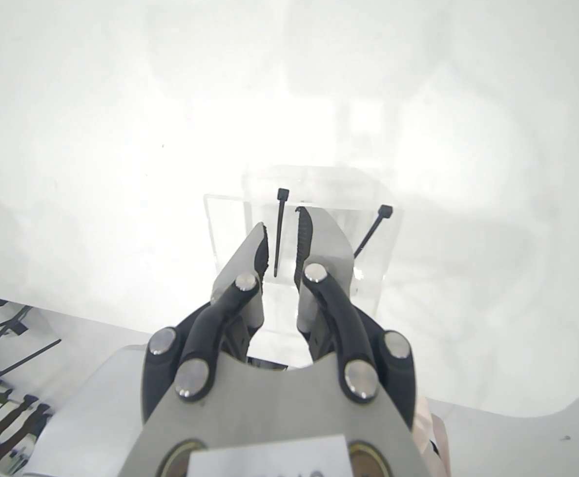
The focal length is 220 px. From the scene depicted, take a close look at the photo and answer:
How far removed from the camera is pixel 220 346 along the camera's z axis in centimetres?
7.0

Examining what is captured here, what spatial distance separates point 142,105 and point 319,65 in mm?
112

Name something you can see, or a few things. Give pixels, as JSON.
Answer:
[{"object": "upright zip tie", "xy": [278, 234]}, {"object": "leaning zip tie", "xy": [374, 228]}, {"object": "clear stand", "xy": [222, 228]}]

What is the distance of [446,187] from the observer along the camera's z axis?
0.386 feet

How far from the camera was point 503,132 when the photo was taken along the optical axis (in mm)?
99

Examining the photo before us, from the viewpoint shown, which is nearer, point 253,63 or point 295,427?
point 295,427

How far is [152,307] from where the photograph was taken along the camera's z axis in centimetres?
24.4

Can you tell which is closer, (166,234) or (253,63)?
(253,63)

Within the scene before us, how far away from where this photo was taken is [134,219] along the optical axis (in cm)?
18.6

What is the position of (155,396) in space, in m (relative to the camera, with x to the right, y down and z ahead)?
(-0.037, 0.043, 0.065)

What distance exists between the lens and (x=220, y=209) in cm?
16.1

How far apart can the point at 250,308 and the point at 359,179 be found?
9.4 cm

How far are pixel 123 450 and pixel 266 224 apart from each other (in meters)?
0.472

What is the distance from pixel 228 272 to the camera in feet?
0.314

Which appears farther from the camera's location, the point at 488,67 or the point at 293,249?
the point at 293,249

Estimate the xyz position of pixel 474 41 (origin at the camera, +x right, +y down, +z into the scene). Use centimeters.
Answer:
(8.0, -8.5, 8.6)

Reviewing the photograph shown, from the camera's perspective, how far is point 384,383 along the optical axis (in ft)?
0.210

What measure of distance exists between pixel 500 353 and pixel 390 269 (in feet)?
0.362
